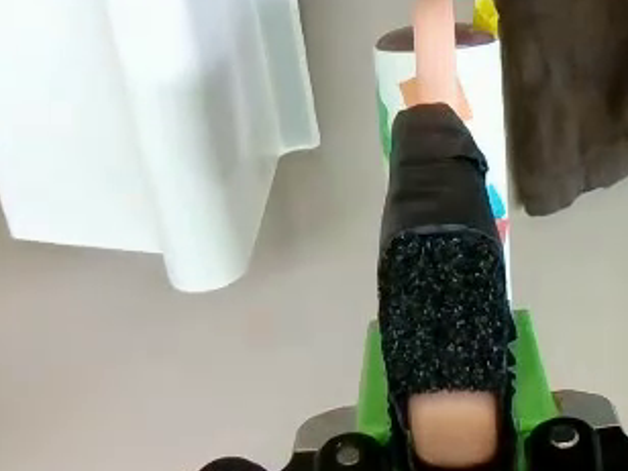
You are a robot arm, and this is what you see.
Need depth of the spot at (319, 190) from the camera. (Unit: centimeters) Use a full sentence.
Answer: The camera sees the spot at (319, 190) at a depth of 34.7 cm.
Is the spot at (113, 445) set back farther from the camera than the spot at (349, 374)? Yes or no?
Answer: no
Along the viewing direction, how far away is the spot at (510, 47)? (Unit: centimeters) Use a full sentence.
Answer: The range from the camera to the spot at (510, 47) is 36.5 cm.
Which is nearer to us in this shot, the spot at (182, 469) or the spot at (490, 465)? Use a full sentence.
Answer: When the spot at (182, 469) and the spot at (490, 465) are compared by distance to the camera, the closer is the spot at (490, 465).
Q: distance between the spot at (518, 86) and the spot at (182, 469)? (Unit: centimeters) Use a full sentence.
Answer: The distance of the spot at (518, 86) from the spot at (182, 469) is about 26.7 cm.
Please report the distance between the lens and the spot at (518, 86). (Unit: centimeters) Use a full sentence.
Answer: The z-distance from the camera to the spot at (518, 86) is 37.5 cm.
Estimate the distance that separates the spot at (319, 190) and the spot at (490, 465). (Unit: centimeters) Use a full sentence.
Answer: Between the spot at (319, 190) and the spot at (490, 465), the distance is 24.4 cm.
